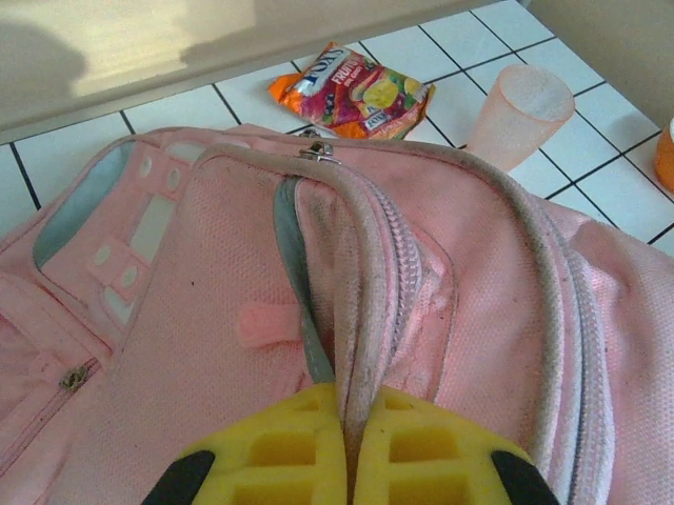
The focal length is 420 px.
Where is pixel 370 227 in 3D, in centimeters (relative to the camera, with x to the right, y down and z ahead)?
(0.8, -0.6, 9.0)

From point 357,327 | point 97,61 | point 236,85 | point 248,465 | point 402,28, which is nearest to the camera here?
point 248,465

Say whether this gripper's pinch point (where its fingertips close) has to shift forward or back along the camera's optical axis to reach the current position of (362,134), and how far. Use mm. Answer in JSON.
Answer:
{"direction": "forward", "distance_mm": 330}

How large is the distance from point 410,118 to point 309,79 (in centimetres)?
11.4

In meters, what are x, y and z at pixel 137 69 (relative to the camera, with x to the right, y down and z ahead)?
(-0.207, -0.194, 0.433)

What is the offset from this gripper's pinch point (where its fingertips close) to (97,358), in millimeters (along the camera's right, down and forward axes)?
(-160, 35, 182)

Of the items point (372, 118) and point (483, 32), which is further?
point (483, 32)

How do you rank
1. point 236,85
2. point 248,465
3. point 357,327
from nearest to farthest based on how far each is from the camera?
point 248,465 → point 357,327 → point 236,85

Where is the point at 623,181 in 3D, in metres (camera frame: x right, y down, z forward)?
(0.343, -0.087, 0.489)

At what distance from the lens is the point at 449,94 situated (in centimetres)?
51.0

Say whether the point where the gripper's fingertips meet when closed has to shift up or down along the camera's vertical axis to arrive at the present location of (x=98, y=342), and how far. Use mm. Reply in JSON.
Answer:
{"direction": "down", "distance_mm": 25}

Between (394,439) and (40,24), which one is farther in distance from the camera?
(40,24)

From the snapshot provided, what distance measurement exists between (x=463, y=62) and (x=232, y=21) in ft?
0.972

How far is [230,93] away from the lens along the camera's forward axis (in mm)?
453

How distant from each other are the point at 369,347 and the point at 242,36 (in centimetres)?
48.9

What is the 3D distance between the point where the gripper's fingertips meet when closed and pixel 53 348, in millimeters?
265

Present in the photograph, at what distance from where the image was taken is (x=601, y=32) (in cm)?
60.1

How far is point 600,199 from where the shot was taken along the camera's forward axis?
0.470m

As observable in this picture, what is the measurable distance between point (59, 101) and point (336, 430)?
0.474 meters

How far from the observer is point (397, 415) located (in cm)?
7.5

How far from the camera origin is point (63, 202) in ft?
1.054

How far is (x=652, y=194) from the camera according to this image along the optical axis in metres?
0.488

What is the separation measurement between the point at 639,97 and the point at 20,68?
2.477ft

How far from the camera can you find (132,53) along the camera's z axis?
41.7 centimetres

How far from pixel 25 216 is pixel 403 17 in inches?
20.35

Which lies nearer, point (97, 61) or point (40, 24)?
point (40, 24)

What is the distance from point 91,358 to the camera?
0.275 m
